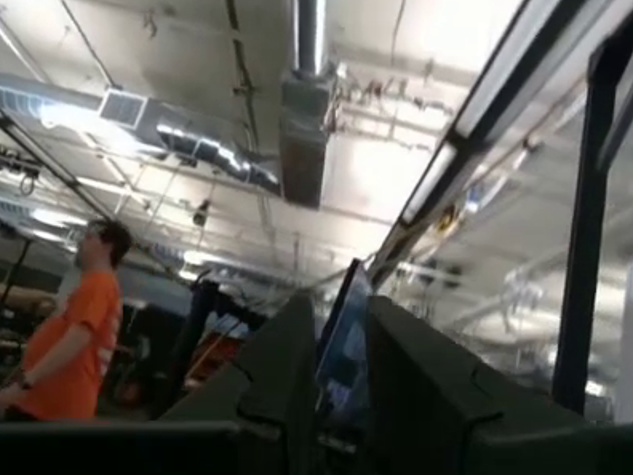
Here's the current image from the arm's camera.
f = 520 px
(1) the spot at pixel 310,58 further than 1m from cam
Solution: yes
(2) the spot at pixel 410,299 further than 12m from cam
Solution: no
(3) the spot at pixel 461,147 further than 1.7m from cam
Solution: yes
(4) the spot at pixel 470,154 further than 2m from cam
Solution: yes
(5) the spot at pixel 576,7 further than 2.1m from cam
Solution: no
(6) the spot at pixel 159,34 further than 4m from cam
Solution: no
